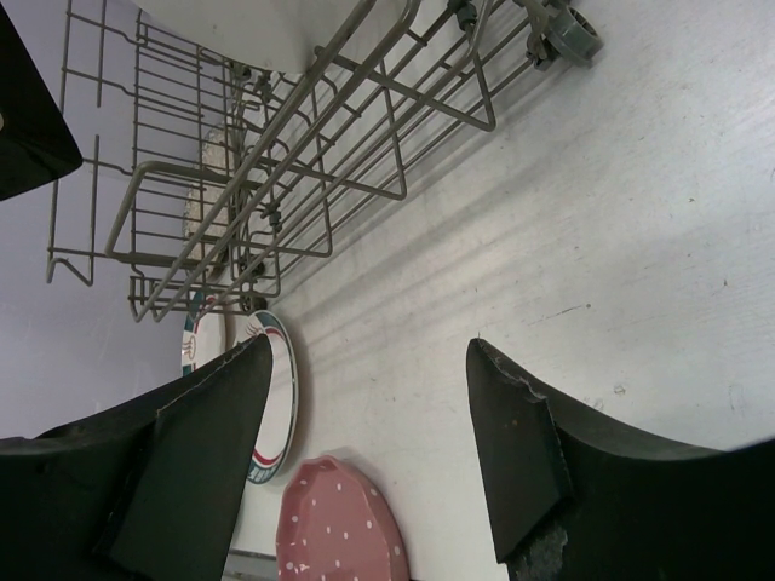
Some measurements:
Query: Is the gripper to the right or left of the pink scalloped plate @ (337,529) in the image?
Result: Right.
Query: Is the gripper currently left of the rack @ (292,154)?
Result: No.
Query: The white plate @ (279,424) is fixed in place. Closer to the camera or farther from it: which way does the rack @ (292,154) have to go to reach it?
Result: Farther.
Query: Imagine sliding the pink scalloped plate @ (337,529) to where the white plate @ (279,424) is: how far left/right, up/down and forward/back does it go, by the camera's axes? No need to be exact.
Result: 79 millimeters left, 63 millimeters up, 119 millimeters forward.
